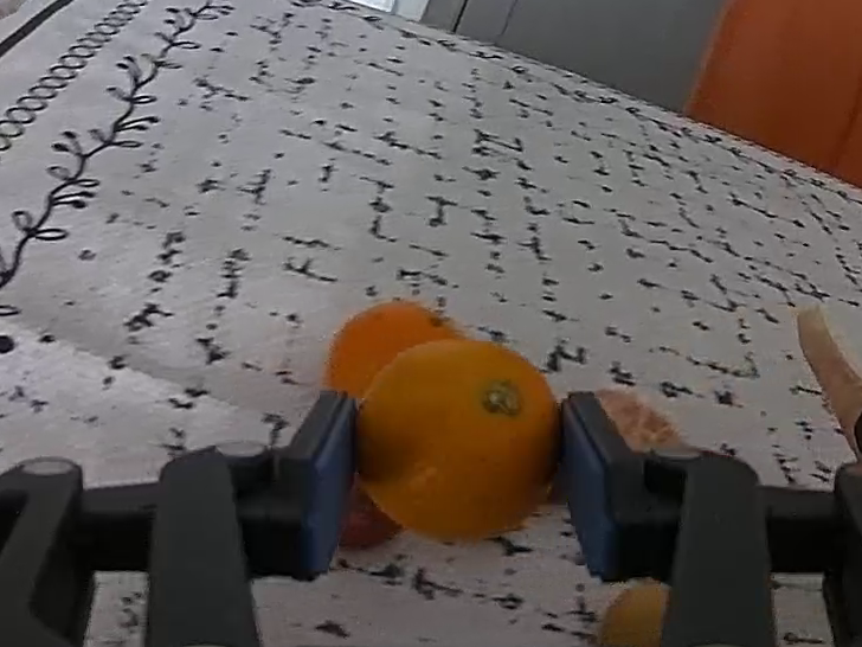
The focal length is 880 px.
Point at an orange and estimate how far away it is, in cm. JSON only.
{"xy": [455, 420], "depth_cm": 12.6}
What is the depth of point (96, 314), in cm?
23.5
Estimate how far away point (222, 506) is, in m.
0.086
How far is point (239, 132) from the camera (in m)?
0.355
